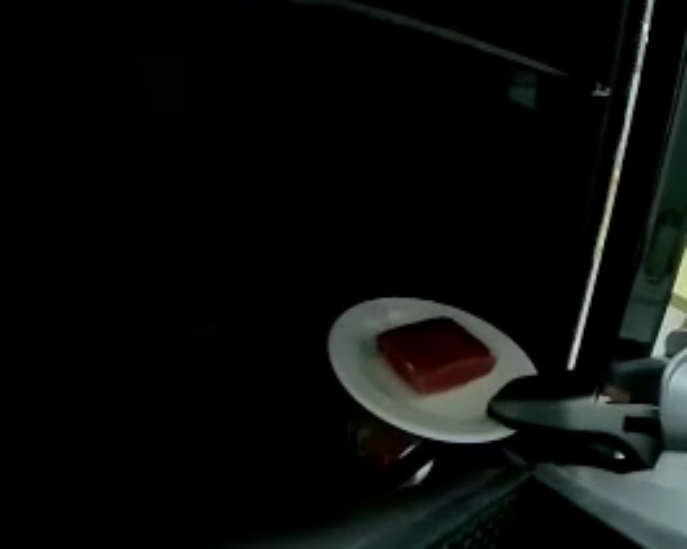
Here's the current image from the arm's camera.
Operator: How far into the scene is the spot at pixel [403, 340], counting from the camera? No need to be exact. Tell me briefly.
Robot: It's about 28 centimeters away.
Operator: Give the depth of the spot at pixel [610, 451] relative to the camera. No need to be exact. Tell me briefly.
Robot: 15 centimeters from the camera.
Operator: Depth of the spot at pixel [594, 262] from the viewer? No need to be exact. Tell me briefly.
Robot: It's about 22 centimeters away.
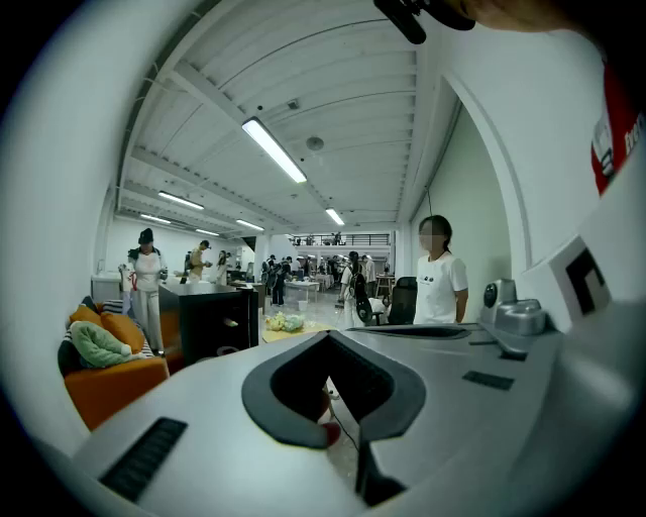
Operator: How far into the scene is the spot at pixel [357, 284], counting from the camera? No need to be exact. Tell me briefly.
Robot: It's about 256 centimeters away.
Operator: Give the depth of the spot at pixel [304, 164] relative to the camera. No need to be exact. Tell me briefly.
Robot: 230 centimeters from the camera.
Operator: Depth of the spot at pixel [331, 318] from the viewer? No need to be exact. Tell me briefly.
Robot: It's about 357 centimeters away.
